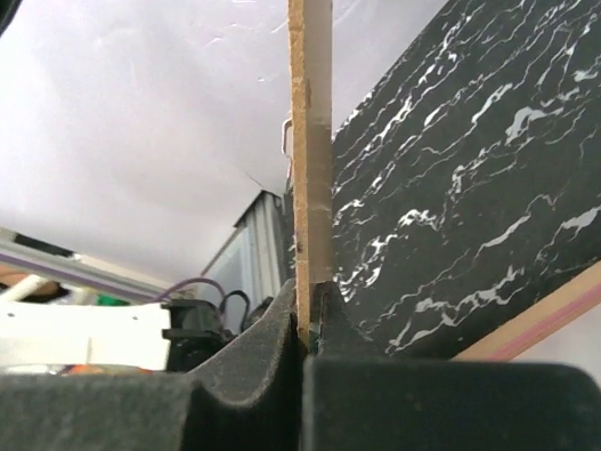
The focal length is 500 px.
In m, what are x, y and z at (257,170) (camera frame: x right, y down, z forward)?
(-0.070, -0.090, 0.829)

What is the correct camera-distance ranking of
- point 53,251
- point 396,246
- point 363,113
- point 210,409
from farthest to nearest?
point 53,251 → point 363,113 → point 396,246 → point 210,409

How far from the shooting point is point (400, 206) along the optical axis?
1.800 feet

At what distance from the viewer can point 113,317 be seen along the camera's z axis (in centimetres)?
54.9

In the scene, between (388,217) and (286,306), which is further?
(388,217)

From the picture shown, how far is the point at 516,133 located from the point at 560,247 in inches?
5.10

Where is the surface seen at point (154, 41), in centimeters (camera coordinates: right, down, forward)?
(-19.1, -24.2, 66.8)

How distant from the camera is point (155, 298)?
0.96 m

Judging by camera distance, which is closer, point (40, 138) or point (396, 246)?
point (396, 246)

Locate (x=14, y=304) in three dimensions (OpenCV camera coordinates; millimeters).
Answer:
(-293, 81, 526)

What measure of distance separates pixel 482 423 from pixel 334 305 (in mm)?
87

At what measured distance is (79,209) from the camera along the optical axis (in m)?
0.84

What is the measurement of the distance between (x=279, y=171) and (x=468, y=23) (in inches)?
15.05

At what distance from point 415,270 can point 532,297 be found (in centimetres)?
13.4

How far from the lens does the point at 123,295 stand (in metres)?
0.93

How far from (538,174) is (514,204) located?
0.03m

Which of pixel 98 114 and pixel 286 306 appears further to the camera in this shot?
pixel 98 114

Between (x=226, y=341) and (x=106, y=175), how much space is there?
371 millimetres

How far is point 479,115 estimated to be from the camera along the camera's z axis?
496 millimetres

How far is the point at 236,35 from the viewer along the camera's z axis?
0.67 meters

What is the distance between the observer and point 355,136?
27.09 inches

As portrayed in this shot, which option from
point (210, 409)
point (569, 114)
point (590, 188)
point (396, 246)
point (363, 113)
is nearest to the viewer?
point (210, 409)

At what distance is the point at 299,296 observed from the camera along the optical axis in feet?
0.38
